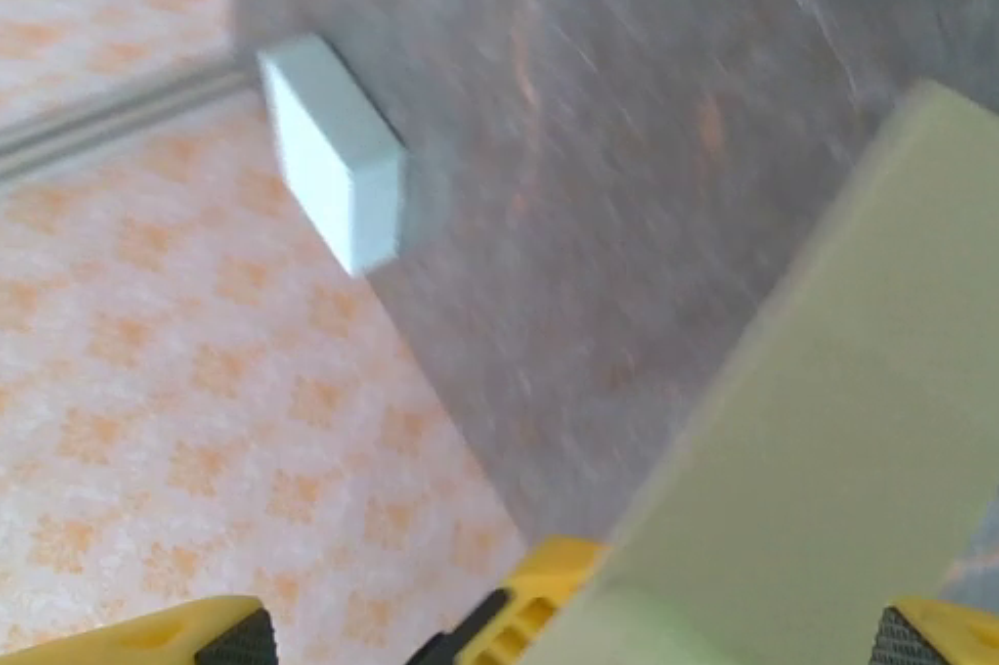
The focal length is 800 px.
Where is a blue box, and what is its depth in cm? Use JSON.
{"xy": [330, 154], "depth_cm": 50.4}
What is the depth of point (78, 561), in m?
0.704
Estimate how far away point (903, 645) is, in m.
0.084
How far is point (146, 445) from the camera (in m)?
0.739
